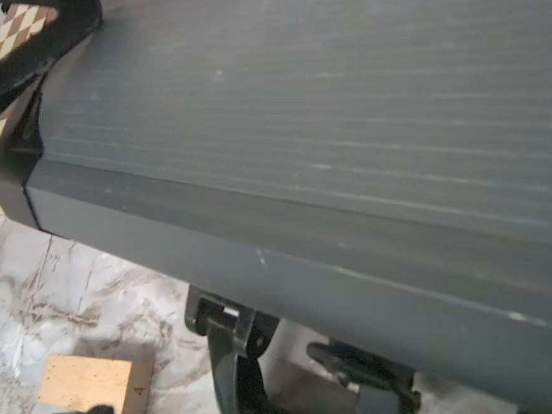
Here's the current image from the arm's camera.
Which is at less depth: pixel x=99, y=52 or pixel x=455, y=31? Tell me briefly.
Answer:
Pixel x=455, y=31.
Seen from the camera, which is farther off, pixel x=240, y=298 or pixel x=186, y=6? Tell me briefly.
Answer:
Pixel x=186, y=6, it's more distant.
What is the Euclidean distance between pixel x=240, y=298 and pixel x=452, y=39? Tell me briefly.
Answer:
Roughly 69 mm.
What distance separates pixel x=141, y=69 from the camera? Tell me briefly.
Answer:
141 mm from the camera.
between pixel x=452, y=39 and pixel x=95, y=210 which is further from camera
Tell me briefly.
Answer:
The more distant is pixel x=95, y=210.
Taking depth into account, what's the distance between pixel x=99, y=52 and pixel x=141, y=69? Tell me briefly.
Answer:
The distance is about 32 mm.
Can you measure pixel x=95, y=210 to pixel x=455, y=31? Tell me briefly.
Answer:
The distance is about 106 mm.
